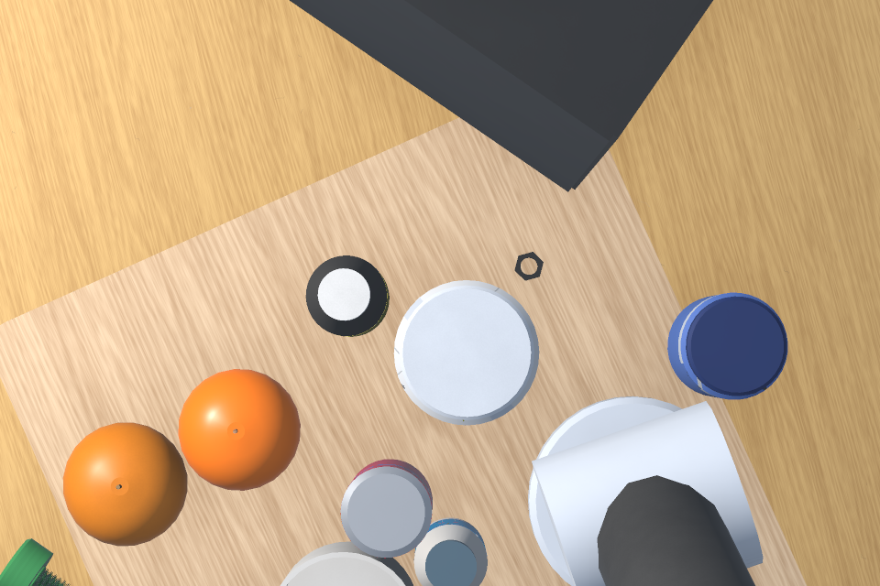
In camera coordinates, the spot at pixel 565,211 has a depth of two hundred one centimetres.
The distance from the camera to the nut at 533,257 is two hundred centimetres.
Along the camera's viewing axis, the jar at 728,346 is one hundred eighty-seven centimetres out.
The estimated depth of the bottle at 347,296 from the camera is one hundred eighty-six centimetres.
